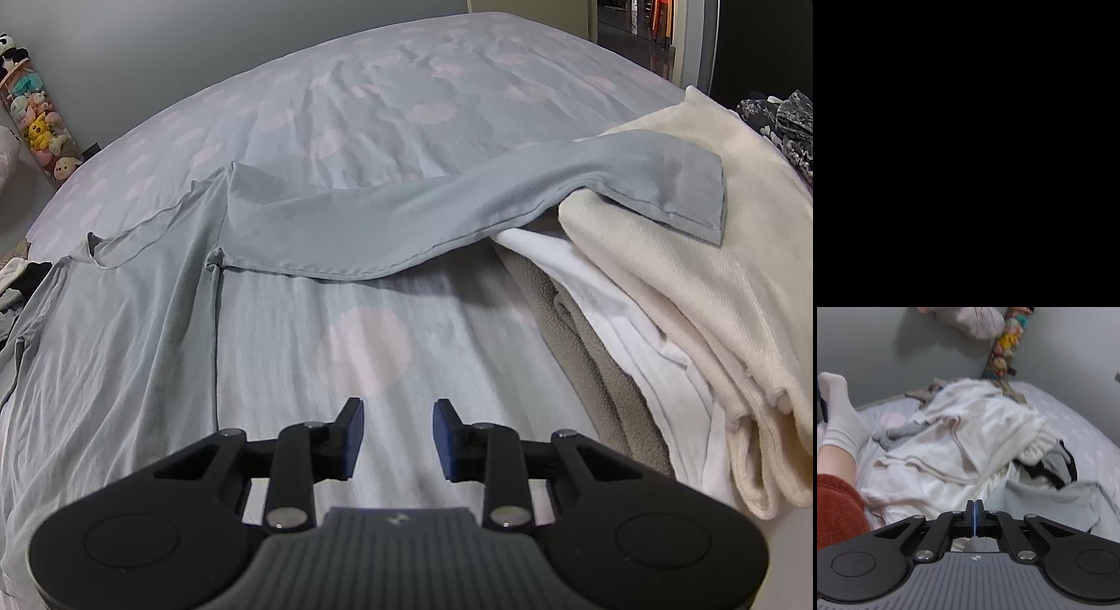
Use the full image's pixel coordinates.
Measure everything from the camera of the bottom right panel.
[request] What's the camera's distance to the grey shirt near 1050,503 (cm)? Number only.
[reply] 32.3
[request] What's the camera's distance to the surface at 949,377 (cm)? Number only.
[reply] 161.4
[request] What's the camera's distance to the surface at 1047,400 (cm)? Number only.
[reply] 96.2
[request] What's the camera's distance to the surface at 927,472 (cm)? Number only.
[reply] 26.4
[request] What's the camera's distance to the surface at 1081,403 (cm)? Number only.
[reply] 156.2
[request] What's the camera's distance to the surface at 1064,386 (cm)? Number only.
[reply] 162.5
